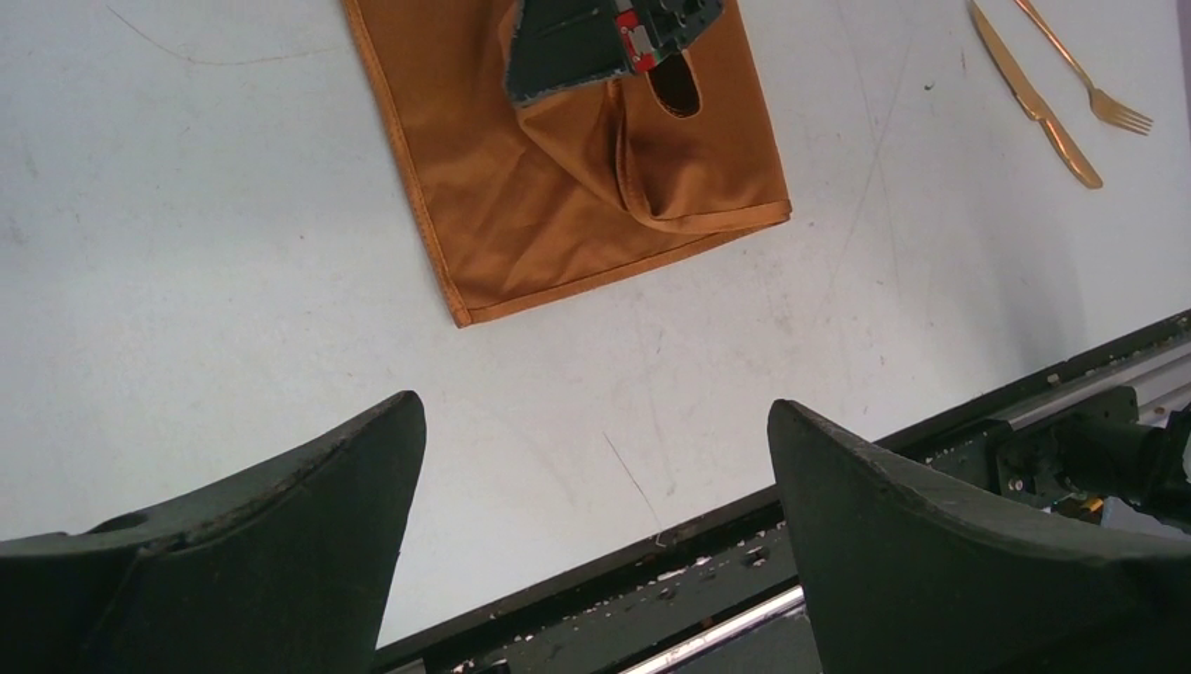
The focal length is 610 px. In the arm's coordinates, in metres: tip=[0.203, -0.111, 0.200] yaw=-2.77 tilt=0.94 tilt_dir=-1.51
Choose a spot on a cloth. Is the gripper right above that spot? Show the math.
Cloth: at (572, 190)
Where the gripper would land: (459, 373)
Gap right in the image ≈ 0.065 m
Gap up in the image ≈ 0.104 m
Image right, in the arm's axes = (cos(yaw), sin(yaw)) = (cos(-2.77), sin(-2.77)) = (-0.932, -0.363)
Image up, in the arm's axes = (-sin(yaw), cos(yaw)) = (0.363, -0.932)
Move = gap right × image right + gap up × image up = 0.065 × (-0.932, -0.363) + 0.104 × (0.363, -0.932) = (-0.023, -0.121) m
New position = tip + move = (0.203, -0.111) + (-0.023, -0.121) = (0.180, -0.232) m
Distance to move = √((-0.023)² + (-0.121)²) = 0.123 m
Lined up (within 0.02 m)? 0.123 ≥ 0.02, so no
